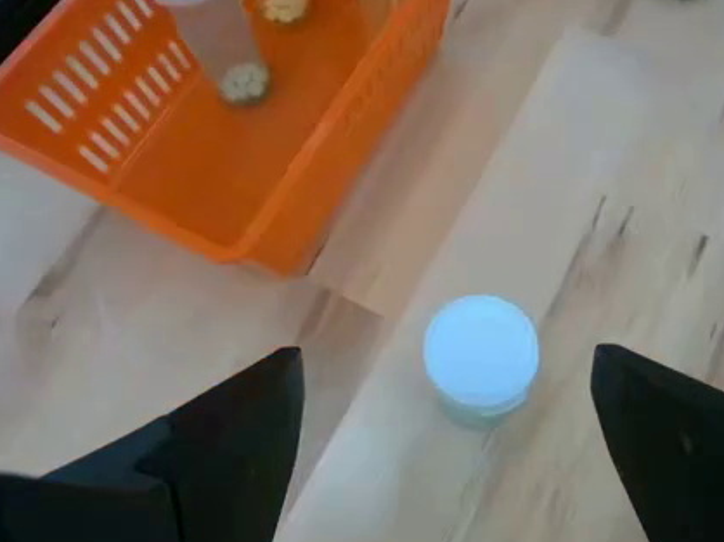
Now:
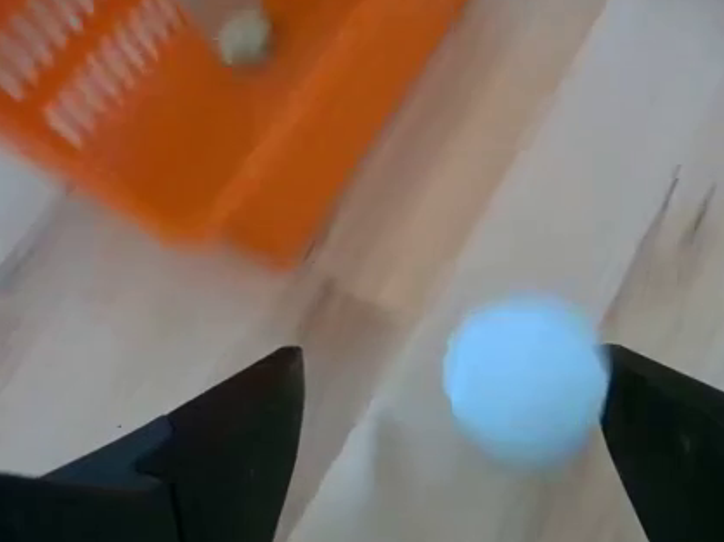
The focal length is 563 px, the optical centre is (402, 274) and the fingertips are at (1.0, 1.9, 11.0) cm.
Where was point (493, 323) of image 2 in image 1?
[460, 320]
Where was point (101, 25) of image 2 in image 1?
[126, 74]
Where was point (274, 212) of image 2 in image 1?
[287, 234]
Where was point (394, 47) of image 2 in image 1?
[377, 100]
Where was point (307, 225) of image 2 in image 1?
[308, 242]
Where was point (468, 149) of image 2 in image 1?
[437, 179]
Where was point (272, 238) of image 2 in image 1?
[284, 253]
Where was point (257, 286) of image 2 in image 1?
[264, 292]
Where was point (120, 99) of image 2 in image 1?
[140, 133]
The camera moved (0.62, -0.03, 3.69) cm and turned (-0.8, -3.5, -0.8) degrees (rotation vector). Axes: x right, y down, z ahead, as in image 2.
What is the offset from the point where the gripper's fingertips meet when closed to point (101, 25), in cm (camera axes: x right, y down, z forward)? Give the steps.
In image 1: (126, 74)
Lens distortion: small
With the camera's turn undone = (126, 74) rotated by (0.8, 3.5, 0.8) degrees = (169, 67)
Parallax in x = 169 - 101 = 68 px
Pixels from centre = 169 - 402 = -233 px
Depth = (focal length · move right - pixels from centre · move ahead) / parallax = (563 · 0.62 - (-233) · 3.69) / 68 = (349.06 - (-859.77)) / 68 = 1208.83 / 68 = 17.8 cm
Right of the camera ≈ -9.7 cm
Down from the camera ≈ -8.0 cm
Offset = (right, down, depth) - fingertips = (-9.7, -8.0, 17.8) - (1.0, 1.9, 11.0) = (-10.7, -9.9, 6.8) cm
Between the fingers? no
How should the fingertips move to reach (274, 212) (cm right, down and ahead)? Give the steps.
In image 1: (287, 234)
Lens distortion: small
With the camera's turn undone = (287, 234) rotated by (0.8, 3.5, 0.8) degrees = (323, 225)
Parallax in x = 323 - 274 = 49 px
Pixels from centre = 323 - 402 = -79 px
Depth = (focal length · move right - pixels from centre · move ahead) / parallax = (563 · 0.62 - (-79) · 3.69) / 49 = (349.06 - (-291.51)) / 49 = 640.57 / 49 = 13.1 cm
Right of the camera = (x - centre x) · depth / focal length = (274 - 402) · 13.1 / 563 = -3.0 cm
Down from the camera = (y - centre y) · depth / focal length = (212 - 274) · 13.1 / 563 = -1.4 cm
Offset = (right, down, depth) - fingertips = (-3.0, -1.4, 13.1) - (1.0, 1.9, 11.0) = (-4.0, -3.3, 2.1) cm
Between the fingers? no
